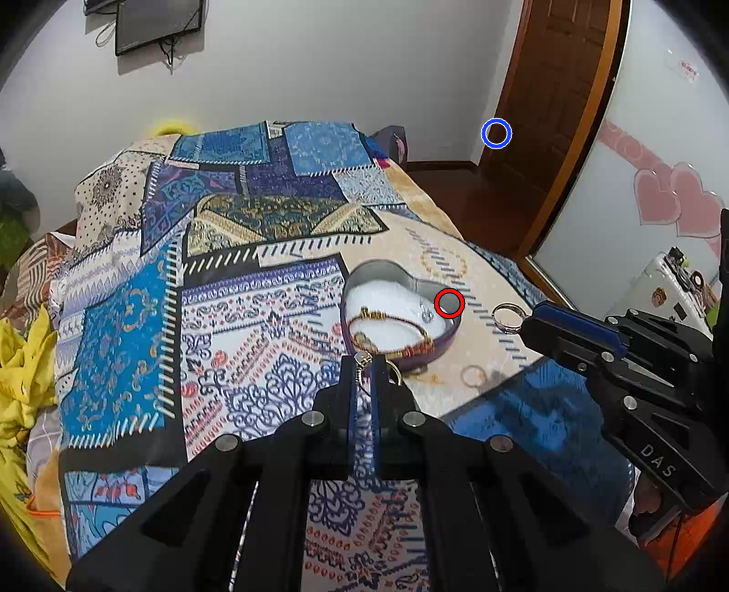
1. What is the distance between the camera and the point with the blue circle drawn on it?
165.9 centimetres
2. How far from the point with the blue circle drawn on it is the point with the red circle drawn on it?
207.0 centimetres
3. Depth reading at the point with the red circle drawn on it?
22.6 centimetres
